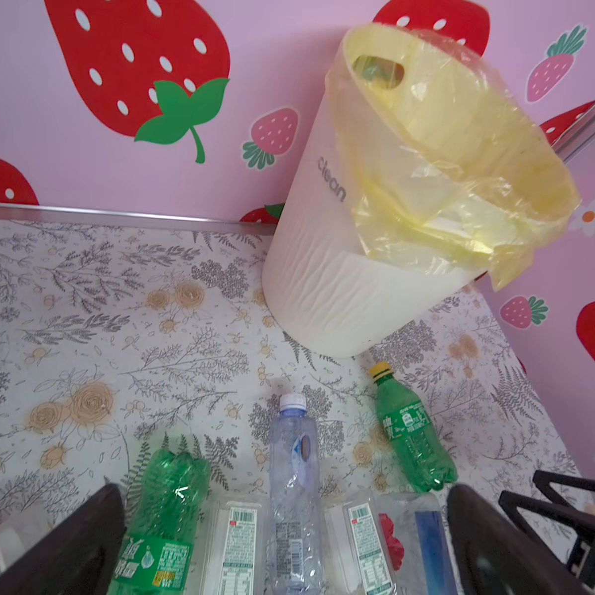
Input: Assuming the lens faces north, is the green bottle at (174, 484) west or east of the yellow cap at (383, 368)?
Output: west
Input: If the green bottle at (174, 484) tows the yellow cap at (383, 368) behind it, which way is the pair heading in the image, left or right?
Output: left
